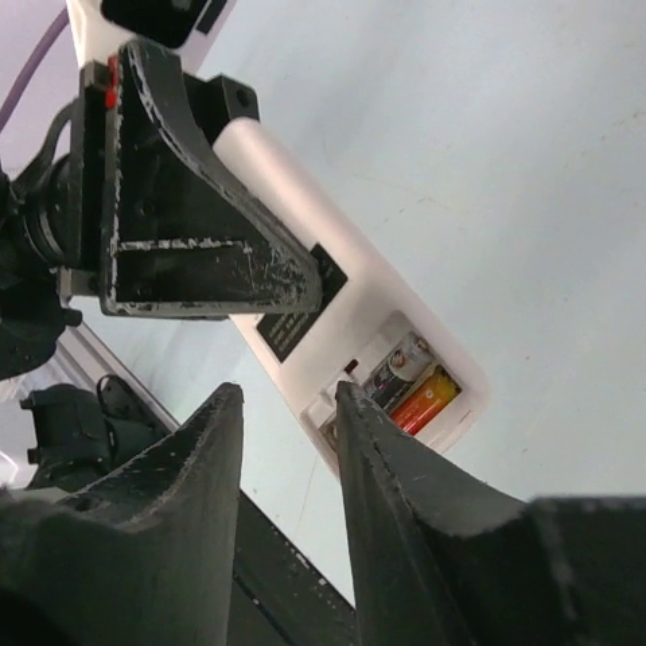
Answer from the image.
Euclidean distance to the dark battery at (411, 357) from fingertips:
4 centimetres
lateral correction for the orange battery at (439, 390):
right
